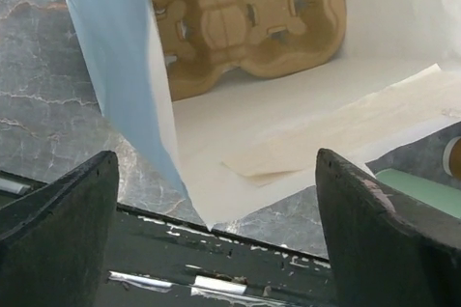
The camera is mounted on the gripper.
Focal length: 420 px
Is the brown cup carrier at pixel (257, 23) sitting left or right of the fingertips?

right

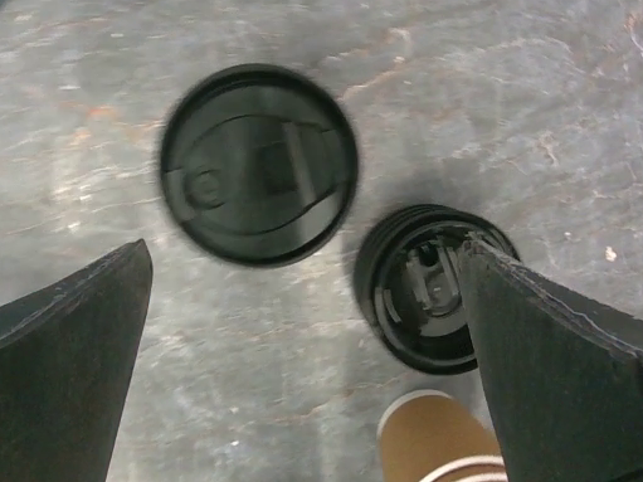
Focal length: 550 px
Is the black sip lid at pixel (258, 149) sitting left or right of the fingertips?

left

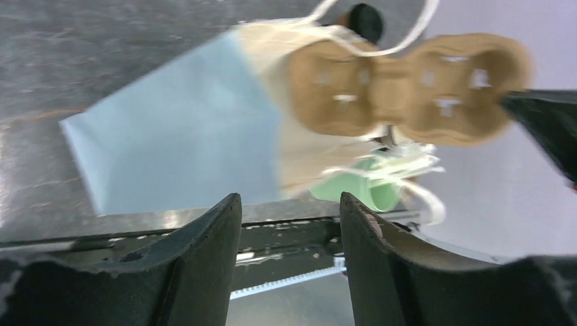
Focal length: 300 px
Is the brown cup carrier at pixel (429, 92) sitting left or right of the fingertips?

right

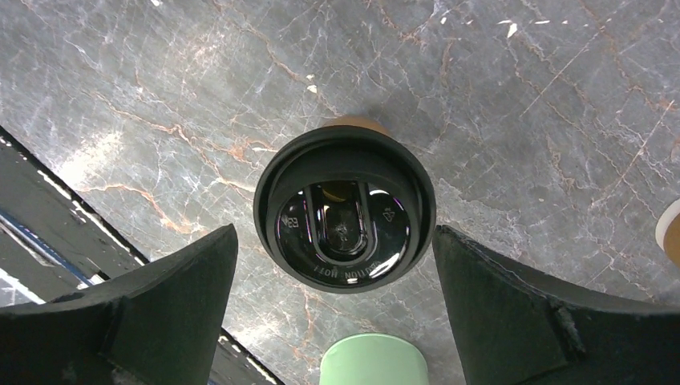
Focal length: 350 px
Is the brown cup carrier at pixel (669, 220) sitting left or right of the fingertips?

right

